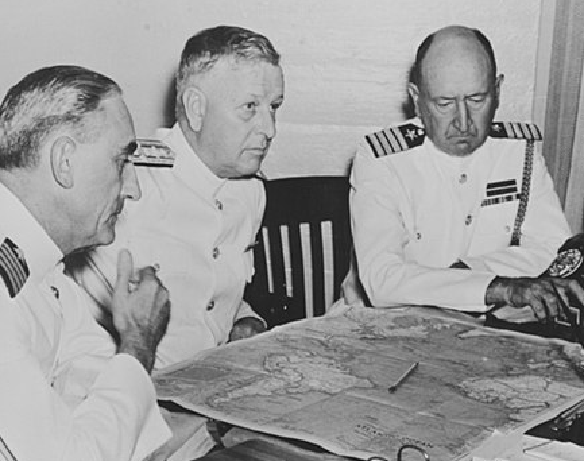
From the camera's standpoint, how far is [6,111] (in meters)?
2.00

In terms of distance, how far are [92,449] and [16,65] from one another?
2.34 ft

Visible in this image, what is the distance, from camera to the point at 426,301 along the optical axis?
7.18 ft

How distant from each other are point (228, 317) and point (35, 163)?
46cm

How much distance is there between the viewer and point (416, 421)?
6.31 feet

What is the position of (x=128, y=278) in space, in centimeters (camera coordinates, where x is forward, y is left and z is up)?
(205, 30, -9)

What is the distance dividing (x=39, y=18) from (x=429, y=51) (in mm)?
735

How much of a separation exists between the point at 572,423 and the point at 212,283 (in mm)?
700

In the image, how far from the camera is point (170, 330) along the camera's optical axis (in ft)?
6.77

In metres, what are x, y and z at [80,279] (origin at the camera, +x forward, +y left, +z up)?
(2.01, 0.38, -0.09)

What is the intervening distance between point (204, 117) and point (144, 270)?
0.31 meters

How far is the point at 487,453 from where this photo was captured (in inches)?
70.9

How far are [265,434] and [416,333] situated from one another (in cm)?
41

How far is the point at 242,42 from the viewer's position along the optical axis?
2.08 meters

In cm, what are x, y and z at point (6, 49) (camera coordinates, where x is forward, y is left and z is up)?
(203, 52, 33)

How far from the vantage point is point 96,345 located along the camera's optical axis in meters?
1.98

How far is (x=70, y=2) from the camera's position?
81.0 inches

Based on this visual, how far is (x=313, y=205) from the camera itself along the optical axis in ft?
7.04
